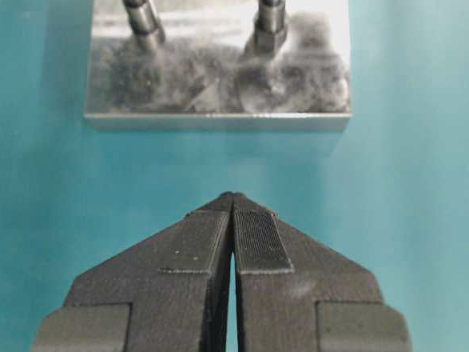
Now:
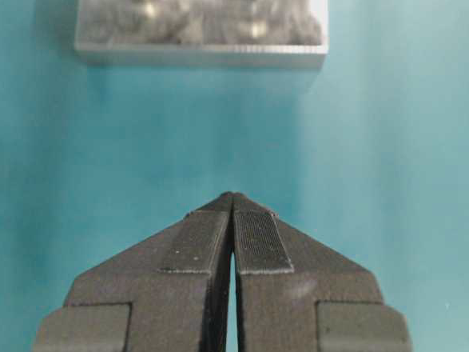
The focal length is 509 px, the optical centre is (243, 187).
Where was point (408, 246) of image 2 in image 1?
[441, 324]
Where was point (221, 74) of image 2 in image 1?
[239, 137]
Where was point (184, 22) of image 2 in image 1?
[199, 86]
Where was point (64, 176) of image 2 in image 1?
[76, 250]
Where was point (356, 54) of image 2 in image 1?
[382, 112]
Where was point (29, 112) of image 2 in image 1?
[39, 181]
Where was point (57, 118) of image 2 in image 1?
[68, 186]
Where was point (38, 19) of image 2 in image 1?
[47, 80]
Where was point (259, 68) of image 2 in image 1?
[278, 130]
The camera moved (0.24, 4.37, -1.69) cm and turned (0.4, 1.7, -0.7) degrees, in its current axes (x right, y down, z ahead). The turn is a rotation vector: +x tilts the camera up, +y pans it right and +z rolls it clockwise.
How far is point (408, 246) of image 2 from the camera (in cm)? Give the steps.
In image 1: (441, 324)
Lens distortion: small
With the camera's turn undone = (441, 324) rotated by (-0.4, -1.7, 0.7) degrees = (422, 329)
Parallax in y = 329 − 246 = 83 px
Pixels from centre = 329 − 187 = 142 px
Depth = (focal length × move down − pixels from centre × move ahead) / parallax = (509 × 4.37 − 142 × (-1.69)) / 83 = (2224.33 − (-239.98)) / 83 = 2464.31 / 83 = 29.7 cm
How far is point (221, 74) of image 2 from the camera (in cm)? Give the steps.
In image 1: (239, 137)
Lens distortion: small
With the camera's turn undone = (239, 137) rotated by (-0.4, -1.7, 0.7) degrees = (224, 140)
Parallax in y = 140 − 74 = 66 px
Pixels from centre = 140 − 187 = -47 px
Depth = (focal length × move down − pixels from centre × move ahead) / parallax = (509 × 4.37 − (-47) × (-1.69)) / 66 = (2224.33 − 79.43) / 66 = 2144.9 / 66 = 32.5 cm
